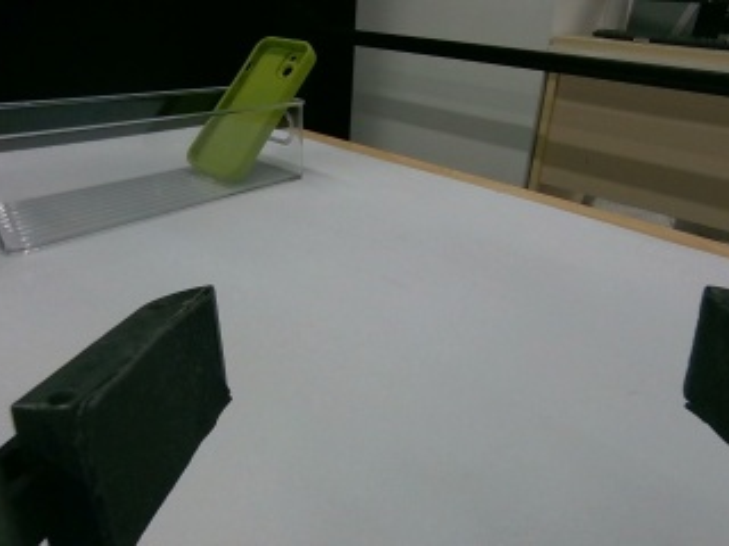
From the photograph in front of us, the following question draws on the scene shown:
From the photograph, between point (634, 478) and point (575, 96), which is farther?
point (575, 96)

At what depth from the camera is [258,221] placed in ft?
1.308

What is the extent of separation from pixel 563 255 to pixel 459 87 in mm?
1340

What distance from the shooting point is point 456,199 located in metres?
0.463

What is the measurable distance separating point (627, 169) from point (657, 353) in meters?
1.288

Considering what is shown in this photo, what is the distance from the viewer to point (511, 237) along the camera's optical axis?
0.385 metres

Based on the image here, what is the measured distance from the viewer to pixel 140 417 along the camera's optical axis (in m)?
0.070

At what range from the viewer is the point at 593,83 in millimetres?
1323

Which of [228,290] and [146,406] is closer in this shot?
[146,406]

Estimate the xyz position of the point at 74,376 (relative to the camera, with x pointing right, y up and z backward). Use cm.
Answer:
(-3.7, -1.3, -6.6)

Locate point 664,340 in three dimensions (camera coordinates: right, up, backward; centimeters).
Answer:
(17.0, -3.8, -26.5)

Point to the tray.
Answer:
(64,205)

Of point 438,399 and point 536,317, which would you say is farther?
point 536,317

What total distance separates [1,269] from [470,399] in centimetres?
29.4

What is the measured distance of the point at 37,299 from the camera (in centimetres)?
29.2

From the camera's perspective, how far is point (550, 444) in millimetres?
199

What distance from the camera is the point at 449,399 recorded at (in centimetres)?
22.3

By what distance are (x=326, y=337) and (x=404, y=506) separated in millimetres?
107
